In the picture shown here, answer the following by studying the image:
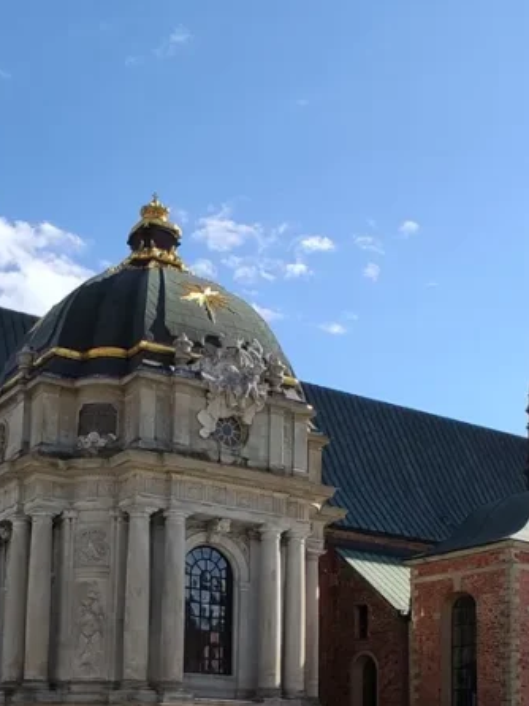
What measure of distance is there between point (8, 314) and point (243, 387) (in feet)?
48.2

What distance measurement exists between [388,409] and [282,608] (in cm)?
2061

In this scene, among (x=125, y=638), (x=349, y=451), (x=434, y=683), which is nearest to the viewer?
(x=125, y=638)

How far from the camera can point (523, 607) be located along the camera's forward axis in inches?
1960

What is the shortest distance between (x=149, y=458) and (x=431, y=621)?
1387 cm

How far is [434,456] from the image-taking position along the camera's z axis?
2584 inches

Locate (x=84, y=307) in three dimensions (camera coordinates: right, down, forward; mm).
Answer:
(-5444, -1370, 47247)

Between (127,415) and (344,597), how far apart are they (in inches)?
560

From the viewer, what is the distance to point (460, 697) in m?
51.5

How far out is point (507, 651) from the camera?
49345 millimetres

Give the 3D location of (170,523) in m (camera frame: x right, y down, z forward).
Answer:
(-2.62, 4.70, 43.98)

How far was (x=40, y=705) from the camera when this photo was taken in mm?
42861

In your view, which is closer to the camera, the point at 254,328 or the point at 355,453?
the point at 254,328

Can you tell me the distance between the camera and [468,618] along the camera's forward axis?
2039 inches

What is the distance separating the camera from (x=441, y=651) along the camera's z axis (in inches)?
2055

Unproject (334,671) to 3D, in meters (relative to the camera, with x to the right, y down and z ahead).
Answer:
(2.43, 10.99, 55.37)

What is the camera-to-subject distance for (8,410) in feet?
153

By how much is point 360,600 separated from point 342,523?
368cm

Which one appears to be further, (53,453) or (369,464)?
(369,464)

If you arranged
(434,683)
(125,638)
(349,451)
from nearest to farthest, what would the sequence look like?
(125,638), (434,683), (349,451)

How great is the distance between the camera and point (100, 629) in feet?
142

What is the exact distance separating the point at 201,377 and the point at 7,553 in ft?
25.3

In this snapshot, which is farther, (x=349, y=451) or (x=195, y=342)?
(x=349, y=451)
